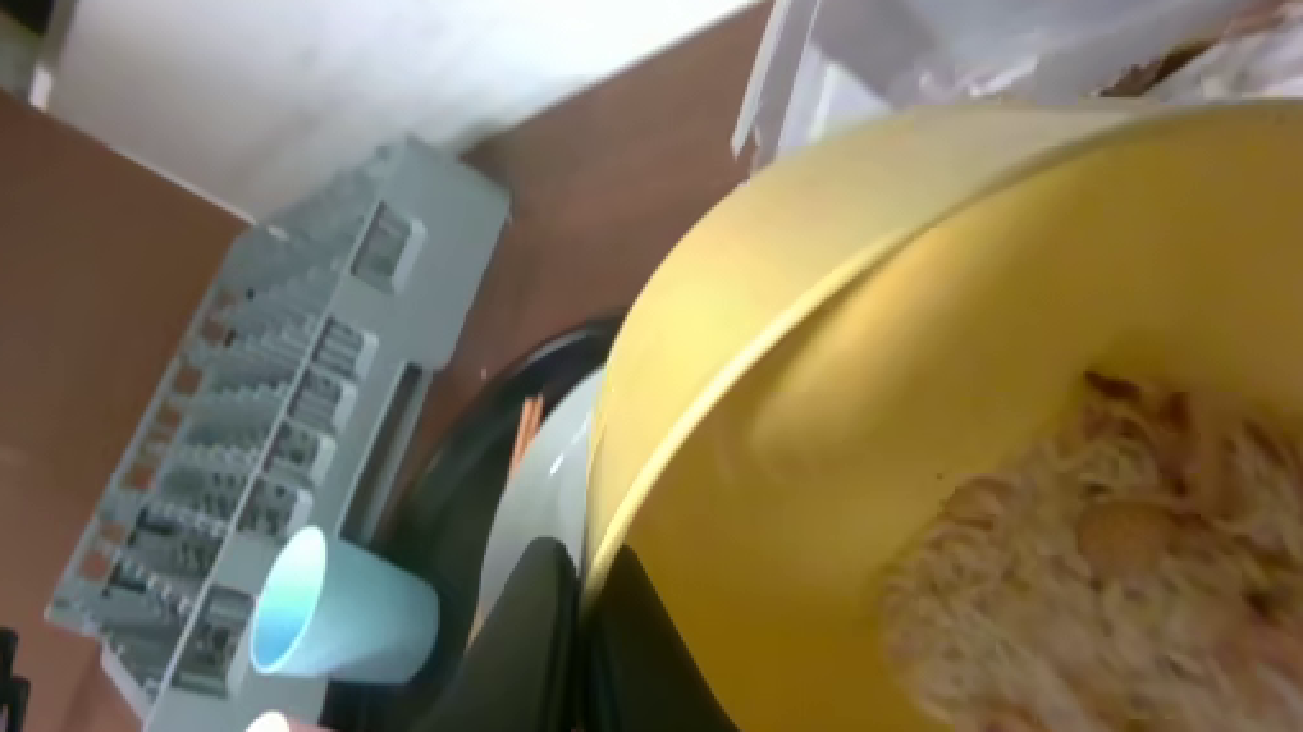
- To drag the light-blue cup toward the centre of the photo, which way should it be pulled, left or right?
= right
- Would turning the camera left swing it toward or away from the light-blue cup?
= toward
